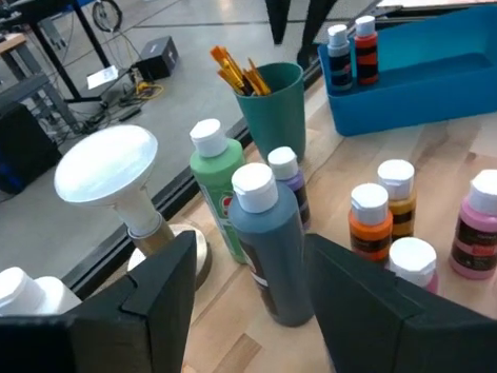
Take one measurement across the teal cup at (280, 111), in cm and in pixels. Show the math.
True size ≈ 7.3 cm
Endpoints: (243, 113), (303, 111)
Size in pixels = √((303 − 243)² + (113 − 111)²) = 60 px
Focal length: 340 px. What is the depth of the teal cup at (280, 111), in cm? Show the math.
Depth = focal length × true size ÷ size in pixels = 340 × 7.3 ÷ 60 = 41.4 cm
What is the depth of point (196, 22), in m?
4.18
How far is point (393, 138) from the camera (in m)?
0.45
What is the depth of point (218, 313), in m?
0.34
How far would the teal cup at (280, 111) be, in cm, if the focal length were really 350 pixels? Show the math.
Depth = focal length × true size ÷ size in pixels = 350 × 7.3 ÷ 60 = 42.6 cm
